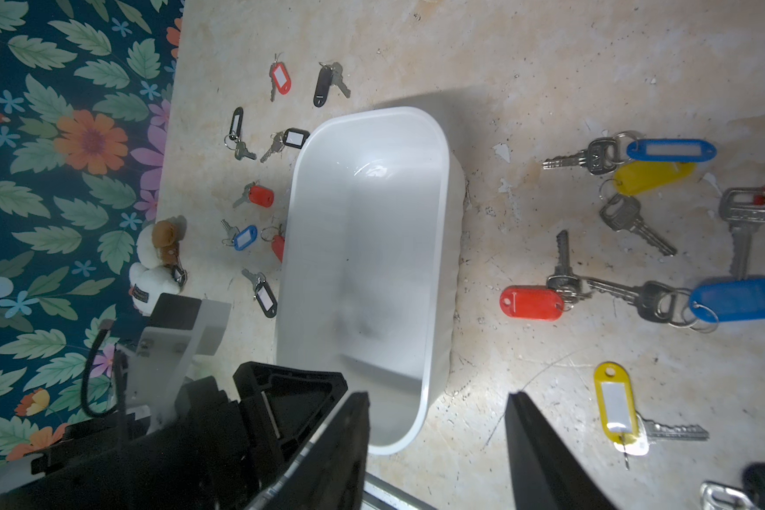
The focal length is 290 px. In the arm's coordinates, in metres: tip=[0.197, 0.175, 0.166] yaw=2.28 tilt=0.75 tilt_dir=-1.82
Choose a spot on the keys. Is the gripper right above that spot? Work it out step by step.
Keys: at (637, 224)
Going straight down, the gripper lands at: (520, 335)
Offset right in the picture ≈ 0.081 m
Offset up in the picture ≈ 0.078 m
Picture right, in the arm's axes = (cos(yaw), sin(yaw)) = (cos(2.28), sin(2.28)) = (-0.651, 0.759)
Picture up, in the arm's axes = (-sin(yaw), cos(yaw)) = (-0.759, -0.651)
Move = offset right × picture right + offset up × picture up = 0.081 × (-0.651, 0.759) + 0.078 × (-0.759, -0.651) = (-0.112, 0.011) m
Target = tip + move = (0.197, 0.175) + (-0.112, 0.011) = (0.085, 0.186) m
Distance to move = √((-0.112)² + 0.011²) = 0.113 m
Lined up (within 0.02 m)? 0.113 ≥ 0.02, so no
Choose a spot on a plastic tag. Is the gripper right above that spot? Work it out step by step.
Plastic tag: at (532, 303)
Going straight down, the gripper lands at: (520, 335)
Offset right in the picture ≈ 0.010 m
Offset up in the picture ≈ 0.024 m
Picture right, in the arm's axes = (cos(yaw), sin(yaw)) = (cos(2.28), sin(2.28)) = (-0.651, 0.759)
Picture up, in the arm's axes = (-sin(yaw), cos(yaw)) = (-0.759, -0.651)
Move = offset right × picture right + offset up × picture up = 0.010 × (-0.651, 0.759) + 0.024 × (-0.759, -0.651) = (-0.025, -0.008) m
Target = tip + move = (0.197, 0.175) + (-0.025, -0.008) = (0.172, 0.167) m
Distance to move = √((-0.025)² + (-0.008)²) = 0.026 m
Lined up (within 0.02 m)? 0.026 ≥ 0.02, so no
